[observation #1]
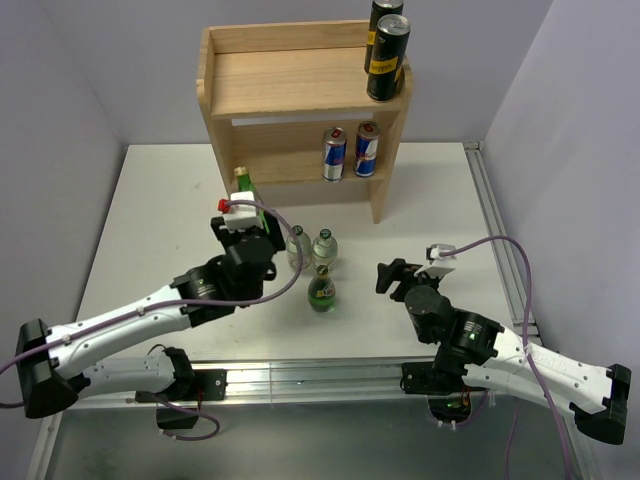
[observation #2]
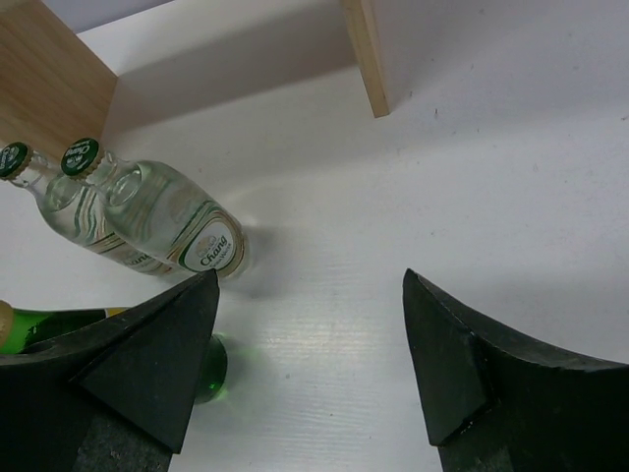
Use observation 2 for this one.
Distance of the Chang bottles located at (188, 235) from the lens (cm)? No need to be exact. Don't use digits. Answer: Twenty-nine centimetres.
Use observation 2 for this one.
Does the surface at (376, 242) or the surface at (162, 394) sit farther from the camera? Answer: The surface at (376, 242).
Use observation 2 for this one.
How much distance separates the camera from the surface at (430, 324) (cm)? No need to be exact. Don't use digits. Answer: Eleven centimetres.
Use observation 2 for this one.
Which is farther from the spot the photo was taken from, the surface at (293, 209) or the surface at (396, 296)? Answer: The surface at (293, 209).
